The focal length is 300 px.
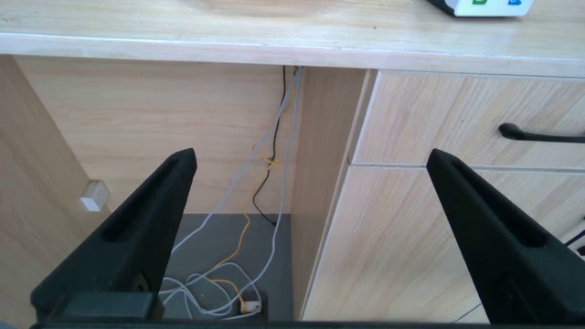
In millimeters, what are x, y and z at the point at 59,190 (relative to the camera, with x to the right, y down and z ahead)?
(-773, 68, 1014)

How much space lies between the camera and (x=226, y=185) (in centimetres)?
122.0

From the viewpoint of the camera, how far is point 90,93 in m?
0.92

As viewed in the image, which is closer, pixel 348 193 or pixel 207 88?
pixel 348 193

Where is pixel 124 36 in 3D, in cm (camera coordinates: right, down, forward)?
(-14.9, -11.8, 27.1)

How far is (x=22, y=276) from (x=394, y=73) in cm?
113.3

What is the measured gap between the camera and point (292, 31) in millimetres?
299

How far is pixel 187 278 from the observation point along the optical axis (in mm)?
1172

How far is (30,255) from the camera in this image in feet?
2.99

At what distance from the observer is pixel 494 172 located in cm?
40.5

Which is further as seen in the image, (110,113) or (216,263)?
(216,263)

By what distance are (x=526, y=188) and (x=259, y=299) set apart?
945 millimetres

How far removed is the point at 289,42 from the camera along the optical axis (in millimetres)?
280

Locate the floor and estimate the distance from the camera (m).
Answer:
[228,283], 1.162 m

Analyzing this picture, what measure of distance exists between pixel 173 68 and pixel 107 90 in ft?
0.73

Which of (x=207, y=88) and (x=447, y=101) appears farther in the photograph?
(x=207, y=88)

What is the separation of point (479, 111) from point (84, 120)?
3.577 feet

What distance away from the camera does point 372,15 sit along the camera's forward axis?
34.2cm
